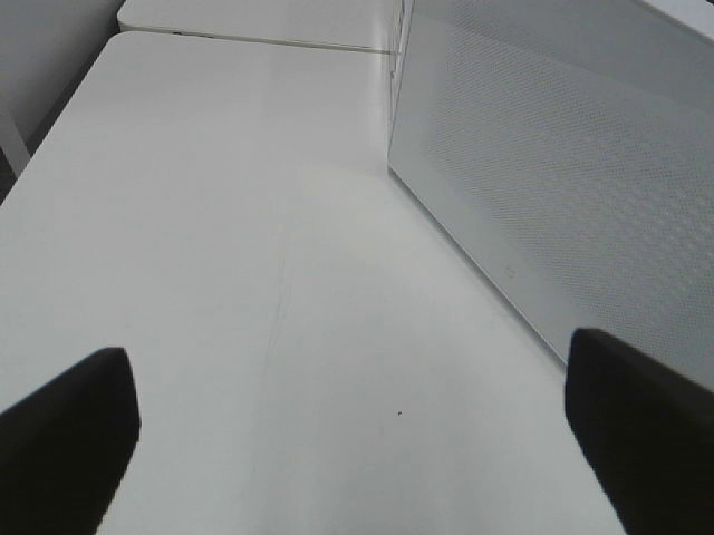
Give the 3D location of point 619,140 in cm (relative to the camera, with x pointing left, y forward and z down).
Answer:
(-13.4, 28.0, -5.2)

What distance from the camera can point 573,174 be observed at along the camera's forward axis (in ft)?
1.033

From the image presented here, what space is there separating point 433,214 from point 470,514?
23.7 centimetres

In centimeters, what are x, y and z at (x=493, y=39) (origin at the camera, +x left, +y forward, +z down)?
(-8.5, 33.9, -12.5)

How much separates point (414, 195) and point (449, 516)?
269 millimetres

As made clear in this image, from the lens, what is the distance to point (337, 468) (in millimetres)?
330

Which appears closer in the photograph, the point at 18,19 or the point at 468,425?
the point at 468,425

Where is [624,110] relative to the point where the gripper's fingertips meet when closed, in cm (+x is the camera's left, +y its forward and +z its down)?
(-13.2, 15.2, -9.7)

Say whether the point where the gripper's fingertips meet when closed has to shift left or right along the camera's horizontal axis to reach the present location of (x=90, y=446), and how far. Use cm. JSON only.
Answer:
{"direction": "left", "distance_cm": 4.8}

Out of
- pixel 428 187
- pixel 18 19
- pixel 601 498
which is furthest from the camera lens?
pixel 18 19

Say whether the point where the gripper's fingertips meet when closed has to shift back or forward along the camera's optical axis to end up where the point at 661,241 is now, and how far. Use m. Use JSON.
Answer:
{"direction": "forward", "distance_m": 0.157}

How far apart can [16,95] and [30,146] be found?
0.052 metres

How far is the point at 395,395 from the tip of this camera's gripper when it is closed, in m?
0.254

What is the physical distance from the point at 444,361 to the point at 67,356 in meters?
0.255

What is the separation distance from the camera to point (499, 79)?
0.345 m

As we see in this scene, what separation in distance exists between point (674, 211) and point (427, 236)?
0.217 meters

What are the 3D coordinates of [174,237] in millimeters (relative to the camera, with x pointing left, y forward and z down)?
(148, 453, -4)

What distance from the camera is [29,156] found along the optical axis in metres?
0.559

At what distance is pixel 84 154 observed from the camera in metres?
0.522

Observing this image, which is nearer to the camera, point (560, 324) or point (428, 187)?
point (560, 324)

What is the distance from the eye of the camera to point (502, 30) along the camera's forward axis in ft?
1.083

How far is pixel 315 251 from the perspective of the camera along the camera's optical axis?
0.447 meters

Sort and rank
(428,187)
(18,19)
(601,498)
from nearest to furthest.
1. (601,498)
2. (428,187)
3. (18,19)

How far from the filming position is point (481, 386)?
37.0cm

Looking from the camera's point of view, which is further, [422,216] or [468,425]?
[422,216]

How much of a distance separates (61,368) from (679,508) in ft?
1.231

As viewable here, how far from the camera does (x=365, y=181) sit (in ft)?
1.663
